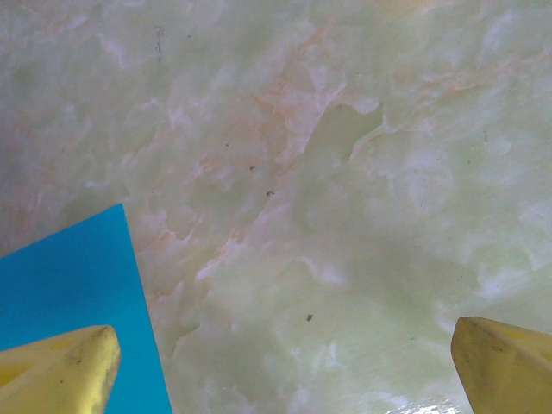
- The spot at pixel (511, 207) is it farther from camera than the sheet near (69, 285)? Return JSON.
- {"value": false}
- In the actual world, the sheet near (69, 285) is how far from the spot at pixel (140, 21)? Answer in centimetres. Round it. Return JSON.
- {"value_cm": 19}
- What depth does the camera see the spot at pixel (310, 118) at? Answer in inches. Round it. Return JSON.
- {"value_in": 8}
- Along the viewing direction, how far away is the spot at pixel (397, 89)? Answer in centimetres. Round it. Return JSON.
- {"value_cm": 18}
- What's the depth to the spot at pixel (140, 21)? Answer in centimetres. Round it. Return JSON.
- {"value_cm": 24}
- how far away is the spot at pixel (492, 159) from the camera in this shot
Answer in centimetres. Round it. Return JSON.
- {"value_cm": 16}
